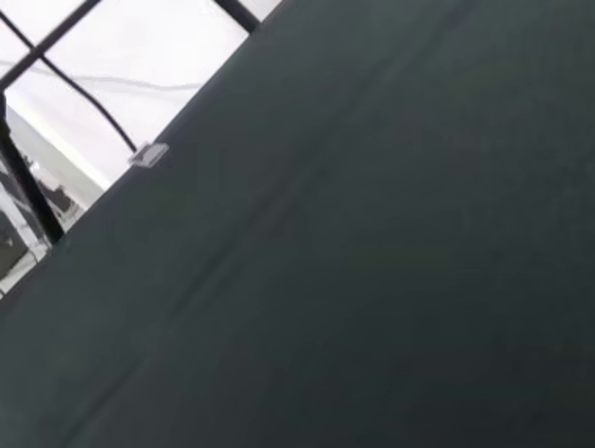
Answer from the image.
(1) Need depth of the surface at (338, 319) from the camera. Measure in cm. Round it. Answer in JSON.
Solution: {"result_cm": 32}
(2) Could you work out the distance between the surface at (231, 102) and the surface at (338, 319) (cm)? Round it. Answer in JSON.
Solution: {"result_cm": 29}
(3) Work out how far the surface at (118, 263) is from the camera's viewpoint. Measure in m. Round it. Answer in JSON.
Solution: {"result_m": 0.51}
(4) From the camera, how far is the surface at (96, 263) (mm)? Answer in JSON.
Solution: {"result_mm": 540}
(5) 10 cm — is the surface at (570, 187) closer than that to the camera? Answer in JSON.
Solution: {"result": false}
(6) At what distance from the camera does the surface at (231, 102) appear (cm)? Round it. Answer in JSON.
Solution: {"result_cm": 59}
